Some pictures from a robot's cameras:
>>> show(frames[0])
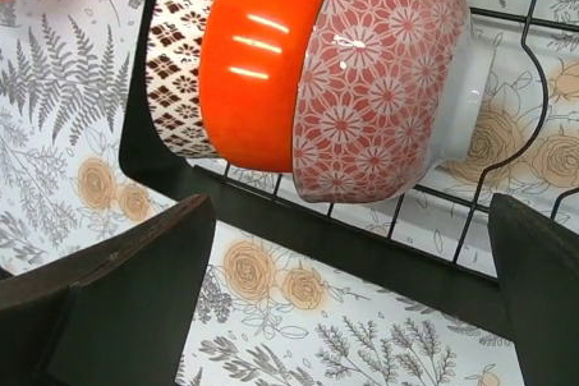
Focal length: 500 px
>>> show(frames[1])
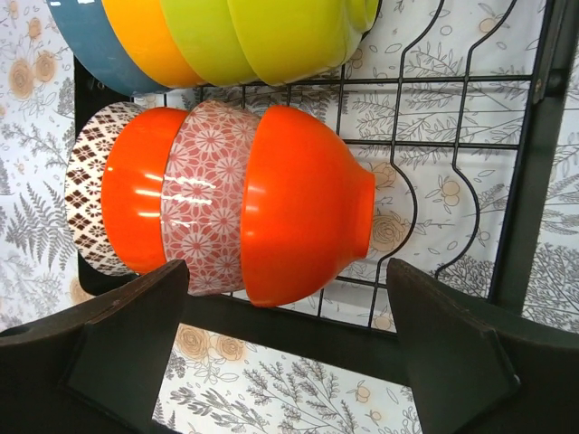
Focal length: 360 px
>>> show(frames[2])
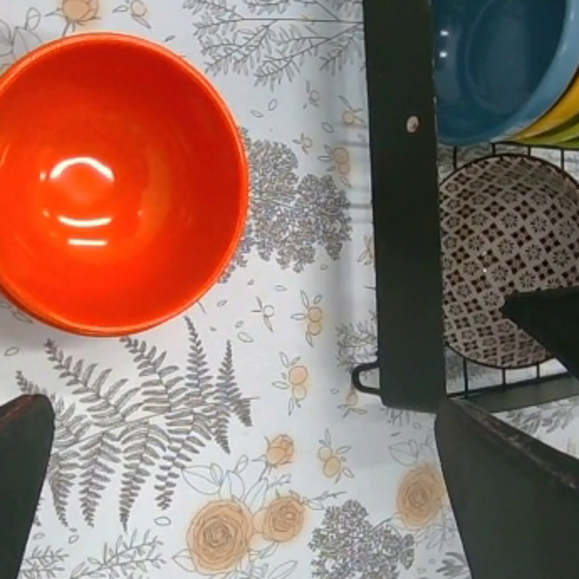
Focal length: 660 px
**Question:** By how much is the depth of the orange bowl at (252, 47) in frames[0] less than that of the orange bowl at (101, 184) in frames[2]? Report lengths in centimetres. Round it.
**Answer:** 10 cm

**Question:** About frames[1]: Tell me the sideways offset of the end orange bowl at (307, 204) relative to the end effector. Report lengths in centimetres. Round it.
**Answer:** Right by 1 cm

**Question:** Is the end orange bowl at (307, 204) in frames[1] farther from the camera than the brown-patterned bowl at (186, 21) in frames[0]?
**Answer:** No

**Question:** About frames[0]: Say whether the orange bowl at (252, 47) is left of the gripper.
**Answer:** Yes

